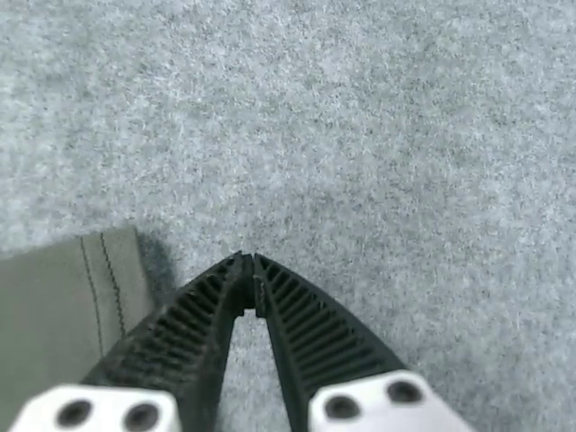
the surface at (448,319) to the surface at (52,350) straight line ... 15 cm
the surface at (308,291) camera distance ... 11 cm
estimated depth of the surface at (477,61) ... 20 cm
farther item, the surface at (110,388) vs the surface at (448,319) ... the surface at (448,319)
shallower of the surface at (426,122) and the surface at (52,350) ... the surface at (52,350)
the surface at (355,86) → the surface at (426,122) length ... 4 cm
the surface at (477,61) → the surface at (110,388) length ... 21 cm
